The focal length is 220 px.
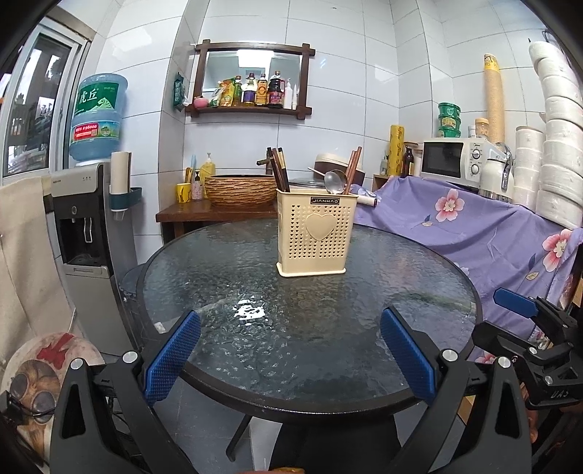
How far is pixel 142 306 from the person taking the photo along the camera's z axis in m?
0.285

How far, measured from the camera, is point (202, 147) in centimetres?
121.8

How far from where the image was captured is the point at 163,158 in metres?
0.900

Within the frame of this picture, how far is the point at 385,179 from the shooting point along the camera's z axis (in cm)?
138.4

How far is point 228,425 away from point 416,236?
1085 millimetres

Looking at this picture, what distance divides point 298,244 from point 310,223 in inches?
1.69

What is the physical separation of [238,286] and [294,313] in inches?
4.60

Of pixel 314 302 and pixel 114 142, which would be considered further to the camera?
pixel 114 142

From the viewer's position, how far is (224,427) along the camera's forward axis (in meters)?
0.629

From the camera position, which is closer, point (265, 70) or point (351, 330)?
point (351, 330)

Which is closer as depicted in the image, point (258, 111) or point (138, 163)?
point (138, 163)

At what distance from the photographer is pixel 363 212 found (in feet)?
3.264

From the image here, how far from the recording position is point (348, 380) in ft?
0.673

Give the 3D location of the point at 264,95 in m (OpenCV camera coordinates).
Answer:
(-0.161, -0.891, 1.100)

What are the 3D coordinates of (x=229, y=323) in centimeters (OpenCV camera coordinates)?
(-8.5, 10.7, 28.5)

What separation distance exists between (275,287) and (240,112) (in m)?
1.223

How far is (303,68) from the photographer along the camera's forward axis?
1.110m

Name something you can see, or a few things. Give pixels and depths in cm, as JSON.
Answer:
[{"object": "utensil caddy", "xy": [316, 233], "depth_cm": 40.0}]
